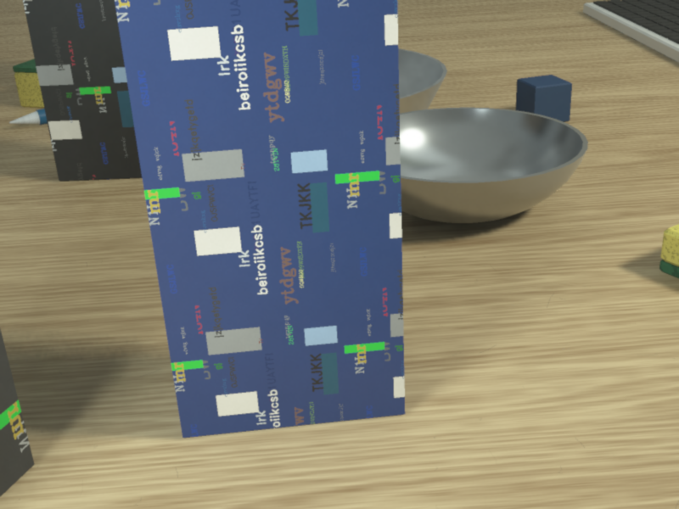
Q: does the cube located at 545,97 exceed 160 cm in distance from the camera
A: no
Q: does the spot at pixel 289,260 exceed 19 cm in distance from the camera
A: yes
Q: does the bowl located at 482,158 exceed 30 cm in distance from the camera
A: yes
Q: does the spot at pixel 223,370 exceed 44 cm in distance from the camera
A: no
